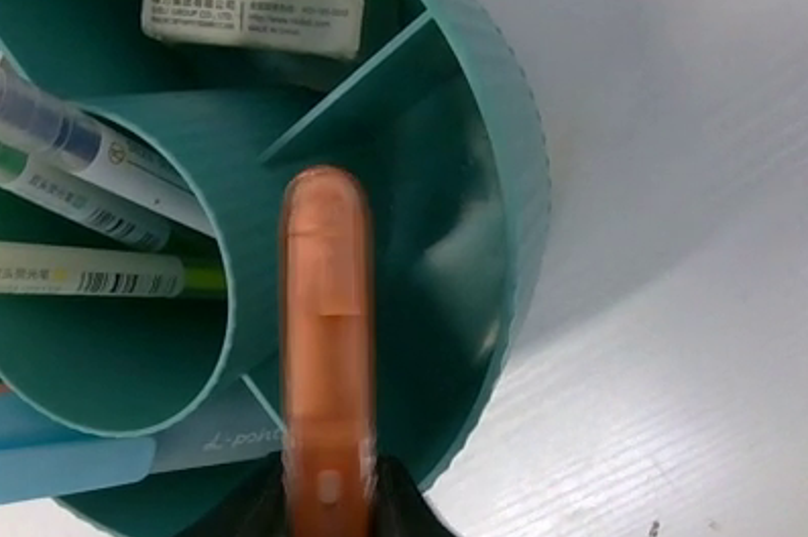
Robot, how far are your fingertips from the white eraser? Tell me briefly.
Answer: roughly 10.1 centimetres
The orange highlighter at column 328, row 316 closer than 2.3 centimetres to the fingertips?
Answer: no
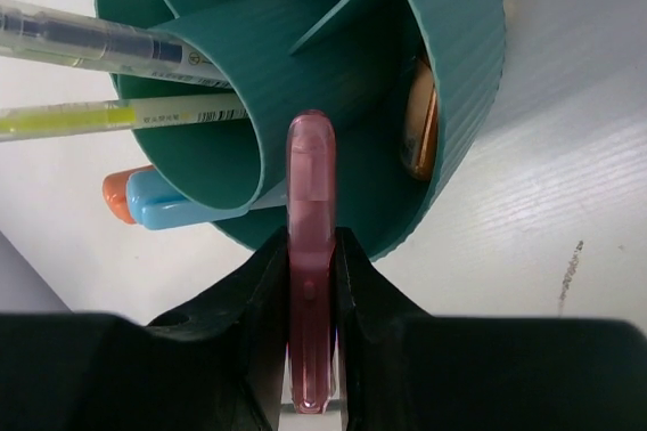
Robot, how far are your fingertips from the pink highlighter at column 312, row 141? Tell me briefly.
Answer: roughly 4.5 centimetres
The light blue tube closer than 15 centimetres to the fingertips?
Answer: yes
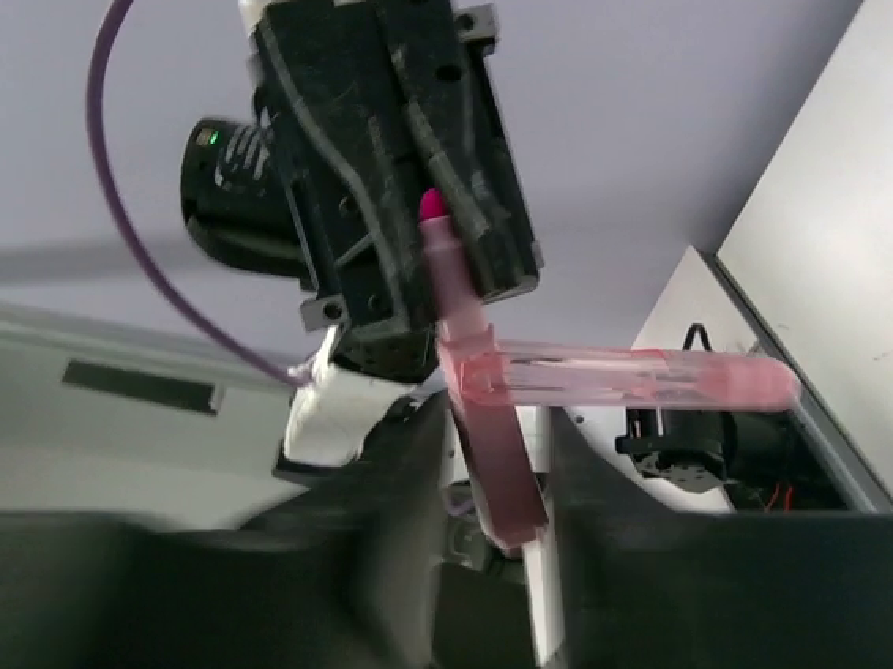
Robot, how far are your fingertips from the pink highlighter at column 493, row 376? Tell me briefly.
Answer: roughly 2.5 centimetres
